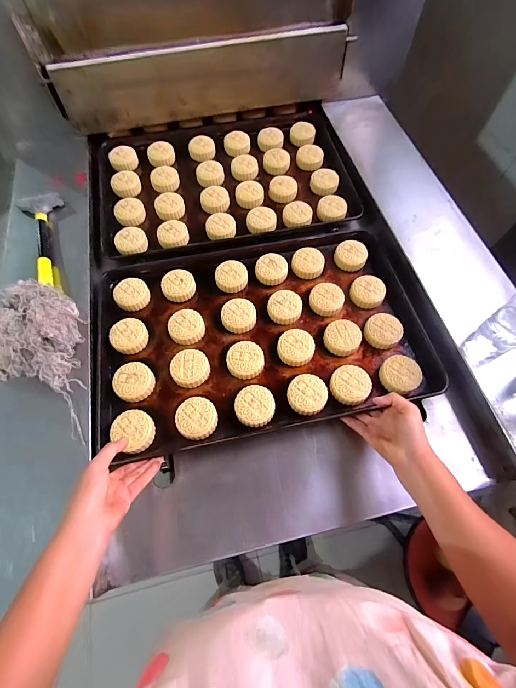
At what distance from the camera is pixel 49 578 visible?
1.073ft

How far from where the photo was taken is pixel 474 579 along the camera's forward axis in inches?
14.35

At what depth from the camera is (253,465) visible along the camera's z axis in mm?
554

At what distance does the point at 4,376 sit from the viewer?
1.861ft

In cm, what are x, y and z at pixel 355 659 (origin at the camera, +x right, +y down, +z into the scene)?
(7.0, 22.8, 23.8)

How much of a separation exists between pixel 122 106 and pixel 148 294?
0.514 meters

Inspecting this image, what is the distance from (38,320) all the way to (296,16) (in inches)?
34.47

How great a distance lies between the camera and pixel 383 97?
0.935m

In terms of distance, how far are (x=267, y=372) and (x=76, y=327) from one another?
358mm

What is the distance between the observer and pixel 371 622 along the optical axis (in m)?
0.260

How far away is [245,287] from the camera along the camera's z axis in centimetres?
69.8

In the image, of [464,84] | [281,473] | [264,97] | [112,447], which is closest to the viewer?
[112,447]

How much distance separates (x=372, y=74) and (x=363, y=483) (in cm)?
103.7

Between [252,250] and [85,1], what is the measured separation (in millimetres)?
597

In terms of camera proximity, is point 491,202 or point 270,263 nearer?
point 270,263

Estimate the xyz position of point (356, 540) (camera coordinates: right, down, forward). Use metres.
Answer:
(0.356, 0.708, 1.184)

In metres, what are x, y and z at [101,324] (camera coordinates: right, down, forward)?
(-0.300, -0.037, 0.631)

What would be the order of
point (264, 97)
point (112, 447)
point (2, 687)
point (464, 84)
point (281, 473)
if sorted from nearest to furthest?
point (2, 687) → point (112, 447) → point (281, 473) → point (264, 97) → point (464, 84)

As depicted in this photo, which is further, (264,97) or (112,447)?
(264,97)

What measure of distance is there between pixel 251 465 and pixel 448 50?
1.599m

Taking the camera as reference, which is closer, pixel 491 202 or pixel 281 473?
pixel 281 473

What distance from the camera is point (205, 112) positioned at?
0.851 meters

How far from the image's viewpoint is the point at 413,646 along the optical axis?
238 mm
